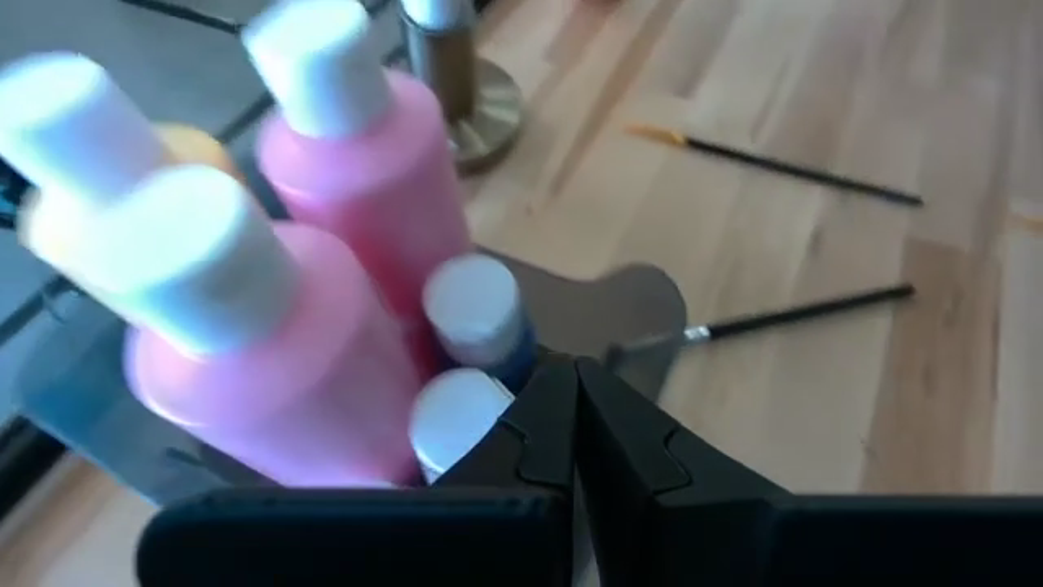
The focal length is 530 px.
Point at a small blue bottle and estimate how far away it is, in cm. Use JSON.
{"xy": [476, 312], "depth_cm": 14.4}
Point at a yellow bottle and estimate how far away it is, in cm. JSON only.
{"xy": [82, 144], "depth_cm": 11.1}
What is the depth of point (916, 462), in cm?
21.1
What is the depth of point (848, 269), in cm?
26.3
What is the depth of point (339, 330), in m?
0.106
